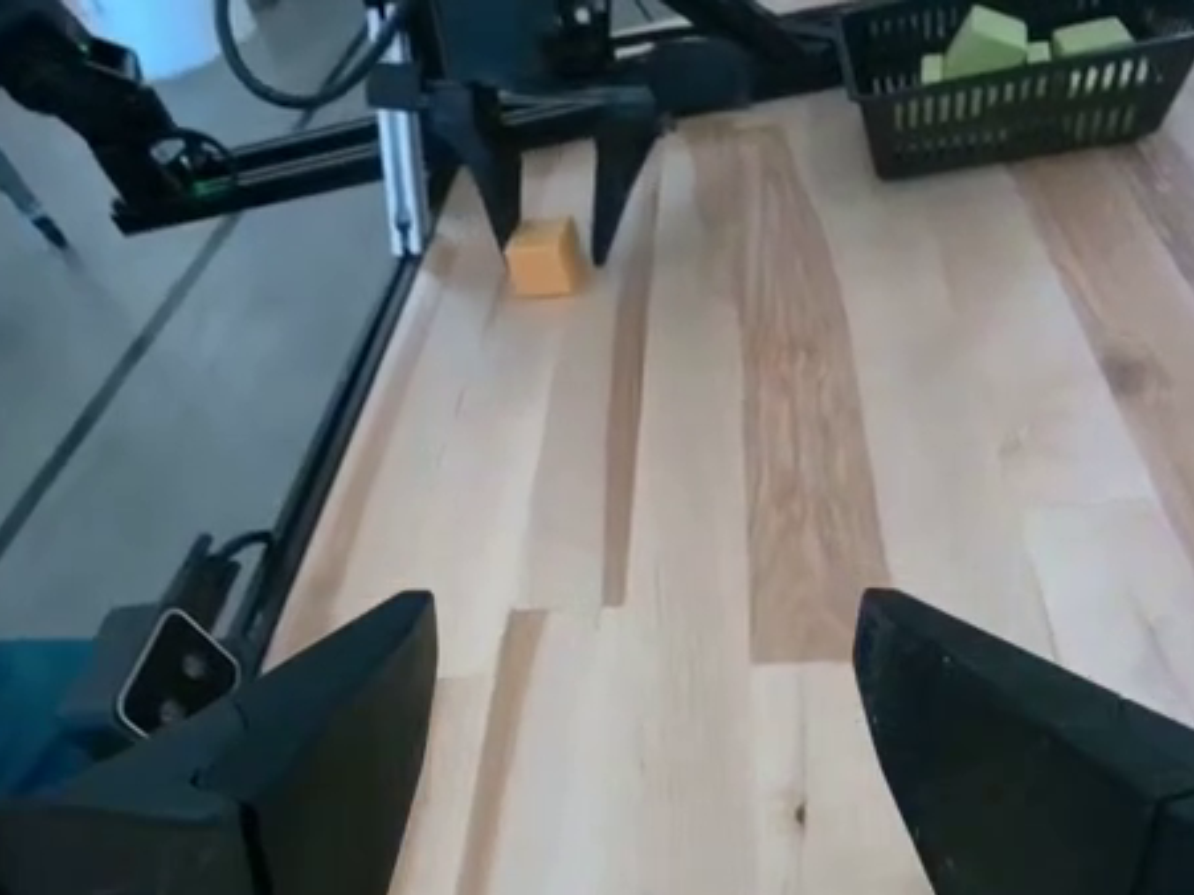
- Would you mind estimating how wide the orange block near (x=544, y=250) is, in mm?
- About 38 millimeters.
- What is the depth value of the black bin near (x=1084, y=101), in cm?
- About 39.4 centimeters.
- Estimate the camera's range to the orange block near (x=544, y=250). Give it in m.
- About 0.429 meters.
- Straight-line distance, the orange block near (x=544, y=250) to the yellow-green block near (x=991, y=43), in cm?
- About 24.3 centimeters.
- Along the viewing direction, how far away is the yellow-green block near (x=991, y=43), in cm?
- About 41.8 centimeters.
